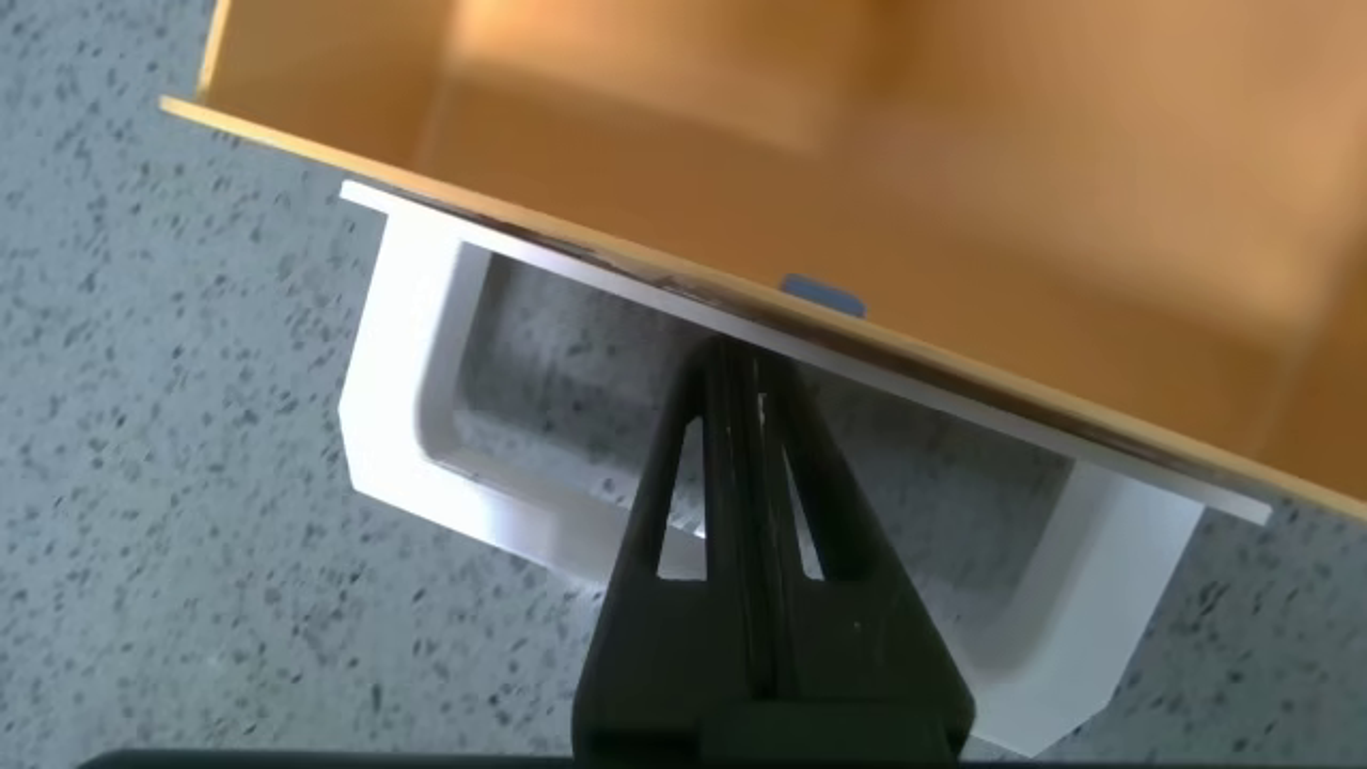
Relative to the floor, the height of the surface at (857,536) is 73 millimetres.
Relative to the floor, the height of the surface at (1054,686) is 37 millimetres.
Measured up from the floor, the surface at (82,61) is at 0 millimetres.
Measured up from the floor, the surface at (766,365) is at 47 millimetres.
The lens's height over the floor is 160 millimetres.
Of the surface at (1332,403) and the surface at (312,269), the surface at (1332,403) is higher.
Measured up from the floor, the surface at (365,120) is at 26 millimetres.
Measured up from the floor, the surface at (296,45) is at 44 millimetres.
